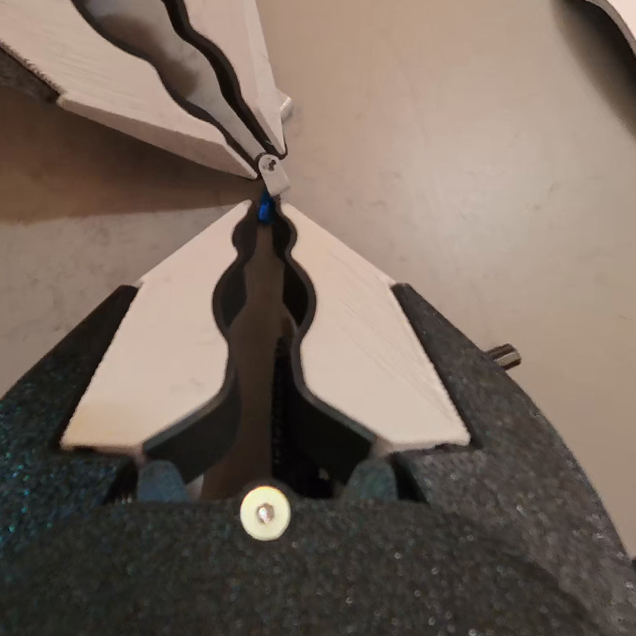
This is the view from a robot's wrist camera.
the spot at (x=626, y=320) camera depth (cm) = 16.0
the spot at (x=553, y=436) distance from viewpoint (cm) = 7.3
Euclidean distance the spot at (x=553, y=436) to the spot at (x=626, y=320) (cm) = 11.3
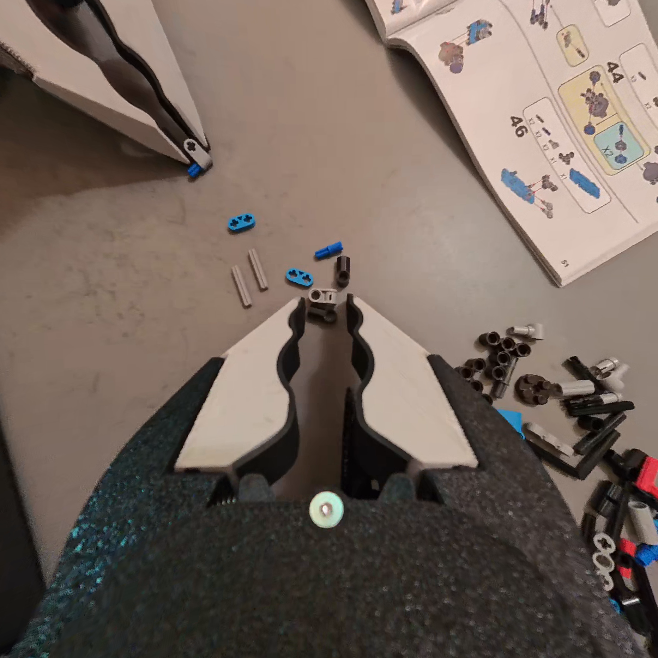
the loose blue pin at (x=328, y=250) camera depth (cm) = 15.8
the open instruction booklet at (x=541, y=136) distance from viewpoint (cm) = 16.3
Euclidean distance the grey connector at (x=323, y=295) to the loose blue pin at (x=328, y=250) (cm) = 2.6
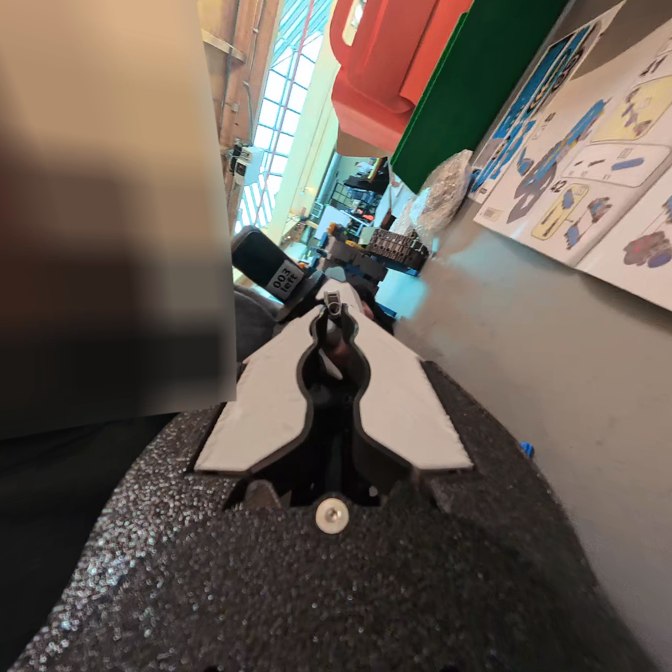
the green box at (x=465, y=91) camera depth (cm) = 38.9
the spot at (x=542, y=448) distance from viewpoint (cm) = 13.3
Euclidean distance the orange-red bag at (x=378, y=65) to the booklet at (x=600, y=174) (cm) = 58.2
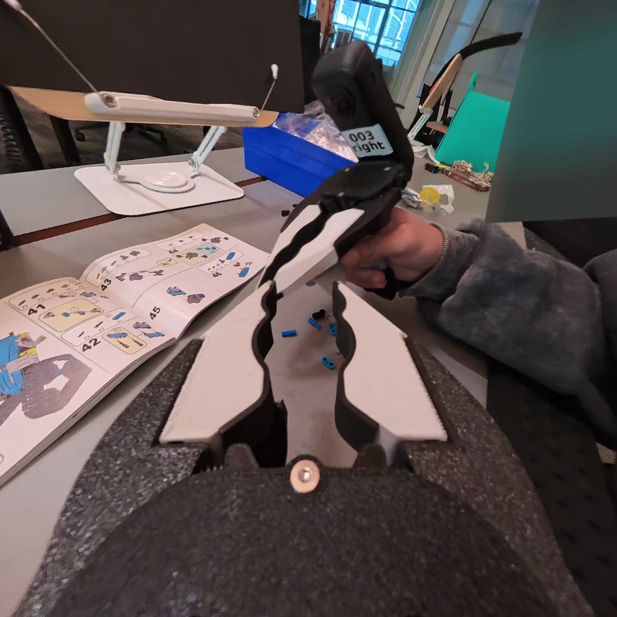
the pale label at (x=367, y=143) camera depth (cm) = 21.6
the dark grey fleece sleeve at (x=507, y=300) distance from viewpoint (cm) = 27.5
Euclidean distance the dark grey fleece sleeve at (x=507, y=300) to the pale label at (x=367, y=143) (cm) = 21.6
